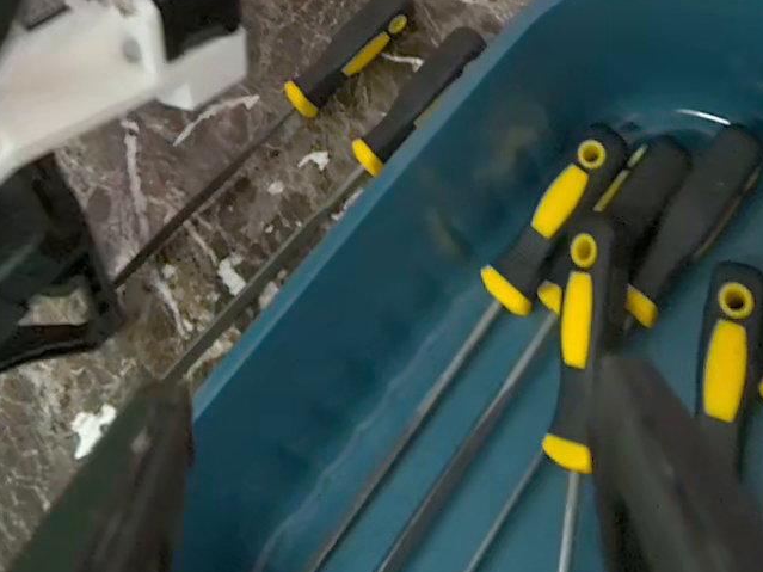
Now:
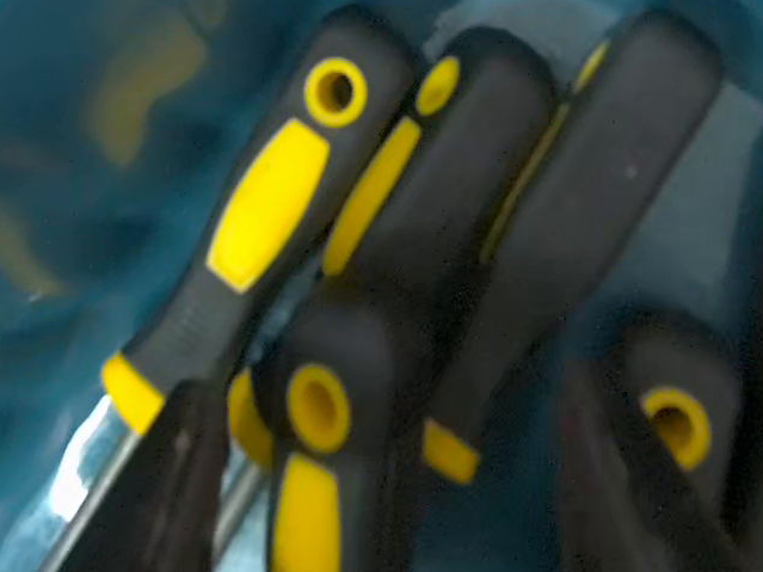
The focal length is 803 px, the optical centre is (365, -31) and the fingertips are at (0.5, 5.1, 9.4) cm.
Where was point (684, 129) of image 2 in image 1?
[748, 168]
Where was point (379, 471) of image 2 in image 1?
[608, 276]
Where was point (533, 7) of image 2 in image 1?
[680, 129]
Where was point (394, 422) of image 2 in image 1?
[615, 259]
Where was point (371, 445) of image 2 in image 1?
[605, 265]
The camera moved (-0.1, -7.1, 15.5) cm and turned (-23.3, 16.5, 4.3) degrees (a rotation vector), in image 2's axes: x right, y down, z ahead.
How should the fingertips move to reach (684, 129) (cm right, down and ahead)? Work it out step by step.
Same point in image 1: (748, 168)
Lens distortion: small
With the camera's turn undone = (748, 168) rotated by (23.3, -16.5, -4.3) degrees = (488, -187)
Parallax in y = -187 - 129 = -316 px
Pixels from centre = -187 - (-31) = -156 px
Depth = (focal length × move down - pixels from centre × move ahead) / parallax = (803 × (-7.1) - (-156) × 15.5) / (-316) = (-5701.3 - (-2418)) / (-316) = -3283.3 / (-316) = 10.4 cm
Right of the camera ≈ 4.1 cm
Down from the camera ≈ 1.9 cm
From the fingertips = (right, down, depth) - fingertips = (4.1, 1.9, 10.4) - (0.5, 5.1, 9.4) = (3.6, -3.2, 1.0) cm
If I closed now, would that point be between the fingertips? no
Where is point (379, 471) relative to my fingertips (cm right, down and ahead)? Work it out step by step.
Same point in image 1: (608, 276)
Lens distortion: small
With the camera's turn undone = (608, 276) rotated by (23.3, -16.5, -4.3) degrees = (368, -80)
Parallax in y = -80 - 471 = -551 px
Pixels from centre = -80 - (-31) = -49 px
Depth = (focal length × move down - pixels from centre × move ahead) / parallax = (803 × (-7.1) - (-49) × 15.5) / (-551) = (-5701.3 - (-759.5)) / (-551) = -4941.8 / (-551) = 9.0 cm
Right of the camera ≈ 0.1 cm
Down from the camera ≈ 5.2 cm
From the fingertips = (right, down, depth) - fingertips = (0.1, 5.2, 9.0) - (0.5, 5.1, 9.4) = (-0.4, 0.1, -0.4) cm
If I closed now, would that point be between the fingertips? yes
